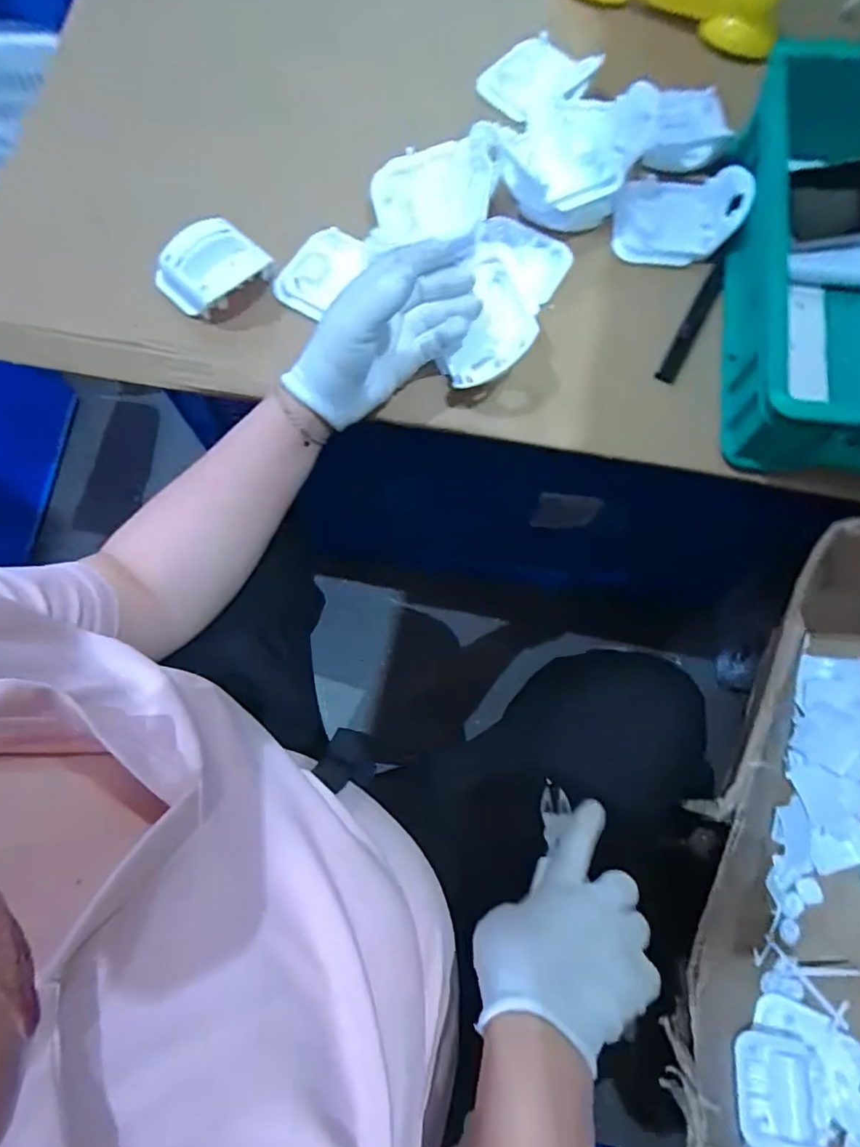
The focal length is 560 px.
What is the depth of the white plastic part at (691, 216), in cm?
48.8
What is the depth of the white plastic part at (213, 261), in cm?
47.1
